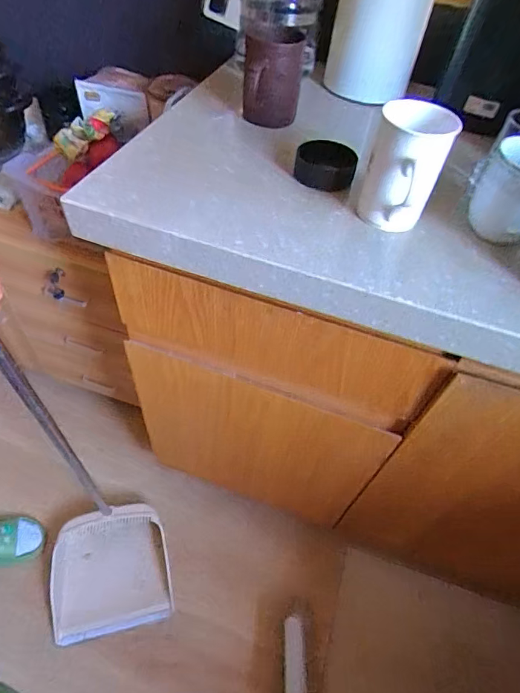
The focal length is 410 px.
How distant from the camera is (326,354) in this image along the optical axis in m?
0.531

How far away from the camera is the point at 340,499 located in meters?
0.810

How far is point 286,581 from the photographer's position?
943mm

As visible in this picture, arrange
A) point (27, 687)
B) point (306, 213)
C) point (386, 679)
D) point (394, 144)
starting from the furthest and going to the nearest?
point (386, 679) > point (27, 687) > point (306, 213) > point (394, 144)

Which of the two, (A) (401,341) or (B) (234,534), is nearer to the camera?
(A) (401,341)

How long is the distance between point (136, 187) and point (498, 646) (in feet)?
3.728

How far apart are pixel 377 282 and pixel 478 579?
890mm

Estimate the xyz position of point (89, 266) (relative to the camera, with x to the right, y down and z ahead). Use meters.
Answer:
(-0.321, -0.151, 0.779)

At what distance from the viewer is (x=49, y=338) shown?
1023 millimetres

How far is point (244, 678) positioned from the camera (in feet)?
2.713

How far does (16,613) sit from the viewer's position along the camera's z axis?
86.0 cm

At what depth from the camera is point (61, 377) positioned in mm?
1122

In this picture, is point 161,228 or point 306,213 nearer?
point 161,228

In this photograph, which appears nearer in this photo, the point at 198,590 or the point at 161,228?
the point at 161,228

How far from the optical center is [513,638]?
0.894 meters

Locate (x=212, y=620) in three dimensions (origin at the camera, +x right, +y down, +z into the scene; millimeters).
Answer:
(-102, 592, 895)

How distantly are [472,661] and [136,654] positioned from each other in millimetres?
714

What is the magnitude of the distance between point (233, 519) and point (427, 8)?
1.054 metres

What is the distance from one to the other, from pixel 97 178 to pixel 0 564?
87.2 centimetres

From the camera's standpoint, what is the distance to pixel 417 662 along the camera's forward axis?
90.7cm

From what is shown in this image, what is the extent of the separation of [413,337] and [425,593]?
2.734 feet

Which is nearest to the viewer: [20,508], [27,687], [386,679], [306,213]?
[306,213]

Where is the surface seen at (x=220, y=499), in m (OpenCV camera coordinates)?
(-0.100, 0.388, 1.049)
